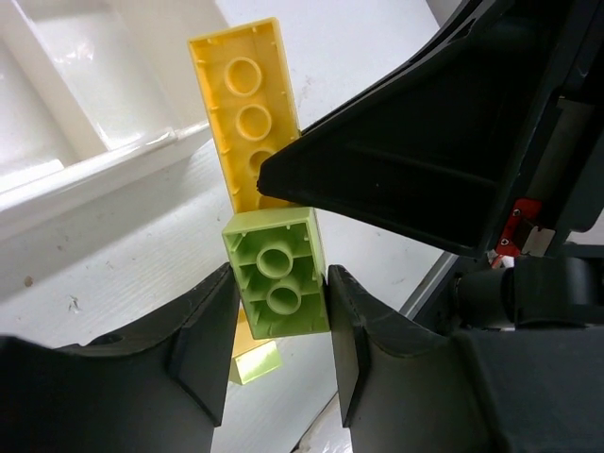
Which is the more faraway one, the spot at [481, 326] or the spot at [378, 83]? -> the spot at [481, 326]
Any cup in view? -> no
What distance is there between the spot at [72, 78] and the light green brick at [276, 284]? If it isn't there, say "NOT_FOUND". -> 21.2 centimeters
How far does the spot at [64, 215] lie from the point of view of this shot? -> 22.6 centimeters
